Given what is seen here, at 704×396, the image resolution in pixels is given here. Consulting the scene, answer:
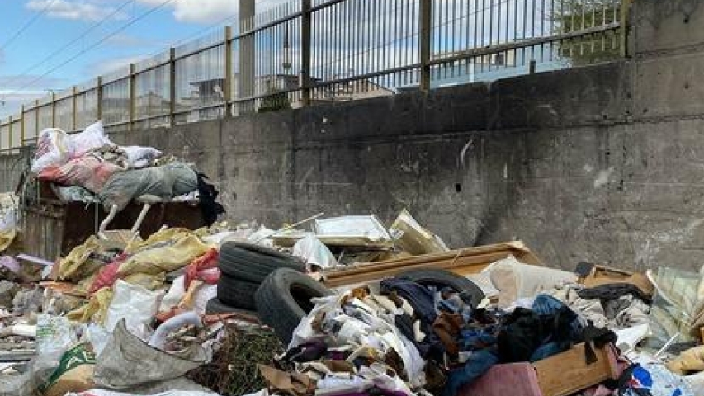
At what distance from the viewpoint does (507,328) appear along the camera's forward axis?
15.4 ft

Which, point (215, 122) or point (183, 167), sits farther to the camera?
point (215, 122)

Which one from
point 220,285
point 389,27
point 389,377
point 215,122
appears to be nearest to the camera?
point 389,377

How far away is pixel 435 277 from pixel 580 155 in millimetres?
1916

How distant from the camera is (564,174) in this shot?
23.4 ft

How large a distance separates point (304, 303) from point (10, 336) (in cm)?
401

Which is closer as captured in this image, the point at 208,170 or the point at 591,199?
the point at 591,199

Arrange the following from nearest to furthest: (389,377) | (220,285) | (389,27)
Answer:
1. (389,377)
2. (220,285)
3. (389,27)

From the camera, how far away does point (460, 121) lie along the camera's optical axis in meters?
8.31

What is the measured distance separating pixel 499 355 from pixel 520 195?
10.4 ft

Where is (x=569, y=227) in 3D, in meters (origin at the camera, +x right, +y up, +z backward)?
(1.88, -0.25, -7.13)

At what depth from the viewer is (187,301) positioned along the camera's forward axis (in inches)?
269

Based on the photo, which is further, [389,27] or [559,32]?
[389,27]

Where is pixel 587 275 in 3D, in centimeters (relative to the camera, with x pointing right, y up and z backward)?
(187, -62, -658)

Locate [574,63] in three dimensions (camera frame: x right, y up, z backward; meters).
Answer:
(1.95, 1.17, -7.20)

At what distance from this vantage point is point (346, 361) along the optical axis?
4.29 m

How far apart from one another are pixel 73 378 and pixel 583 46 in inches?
192

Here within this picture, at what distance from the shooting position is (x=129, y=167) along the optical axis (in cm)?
1131

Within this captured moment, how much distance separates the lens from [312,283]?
5.64 metres

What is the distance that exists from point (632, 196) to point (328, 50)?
5792 millimetres

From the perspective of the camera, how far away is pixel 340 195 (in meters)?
10.4

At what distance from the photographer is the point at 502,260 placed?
7.15m

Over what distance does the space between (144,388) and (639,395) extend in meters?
2.70
